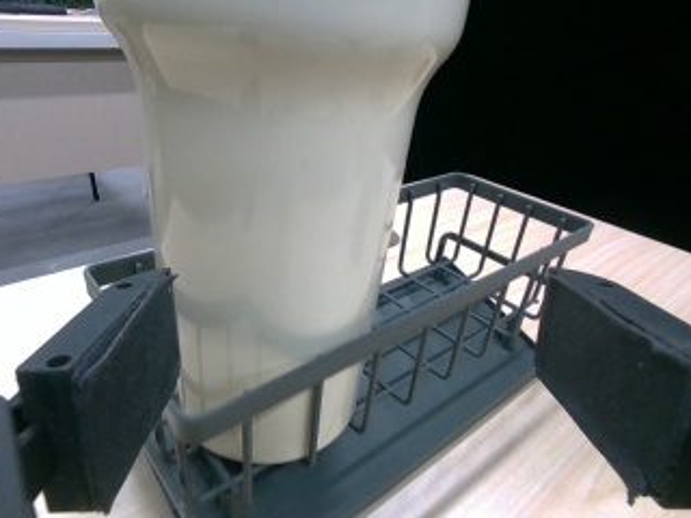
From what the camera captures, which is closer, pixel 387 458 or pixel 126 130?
pixel 387 458

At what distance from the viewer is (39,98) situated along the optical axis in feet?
4.257

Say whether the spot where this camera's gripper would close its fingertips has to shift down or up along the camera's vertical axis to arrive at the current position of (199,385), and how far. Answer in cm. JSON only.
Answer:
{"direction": "down", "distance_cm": 3.5}

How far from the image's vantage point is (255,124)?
0.367ft

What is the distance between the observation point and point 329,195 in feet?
0.411

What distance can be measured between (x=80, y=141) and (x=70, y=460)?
1.633 meters

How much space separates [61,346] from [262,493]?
0.155m

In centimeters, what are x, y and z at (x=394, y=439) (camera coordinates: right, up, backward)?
(2.3, -8.7, -22.6)

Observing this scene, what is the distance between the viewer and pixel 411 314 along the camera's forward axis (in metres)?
0.168

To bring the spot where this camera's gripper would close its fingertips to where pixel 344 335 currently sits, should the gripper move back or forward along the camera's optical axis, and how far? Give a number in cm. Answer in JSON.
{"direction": "forward", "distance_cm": 3.9}

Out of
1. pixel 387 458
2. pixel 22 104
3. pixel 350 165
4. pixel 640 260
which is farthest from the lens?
pixel 22 104

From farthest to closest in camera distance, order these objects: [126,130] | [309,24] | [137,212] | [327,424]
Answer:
[137,212], [126,130], [327,424], [309,24]

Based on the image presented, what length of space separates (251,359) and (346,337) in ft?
0.104

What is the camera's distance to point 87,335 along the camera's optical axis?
0.066 metres

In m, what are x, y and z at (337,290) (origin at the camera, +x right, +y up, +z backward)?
(-0.003, -0.009, -0.142)

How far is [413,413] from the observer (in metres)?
0.240

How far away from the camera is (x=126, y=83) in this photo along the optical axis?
144.2 centimetres

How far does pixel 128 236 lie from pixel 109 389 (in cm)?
197.5

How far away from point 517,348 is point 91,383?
27.6cm

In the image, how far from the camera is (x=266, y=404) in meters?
0.133

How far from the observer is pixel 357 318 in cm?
15.5

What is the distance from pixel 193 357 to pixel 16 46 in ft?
4.798

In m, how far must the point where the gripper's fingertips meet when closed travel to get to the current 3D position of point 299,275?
0.026

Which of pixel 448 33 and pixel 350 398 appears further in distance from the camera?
pixel 350 398

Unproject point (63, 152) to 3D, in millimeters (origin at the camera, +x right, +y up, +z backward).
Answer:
(-878, 333, -1408)

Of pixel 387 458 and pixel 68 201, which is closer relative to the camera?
pixel 387 458

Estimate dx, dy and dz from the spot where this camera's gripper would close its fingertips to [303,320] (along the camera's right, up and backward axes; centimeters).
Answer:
(-1.7, -1.1, -2.7)
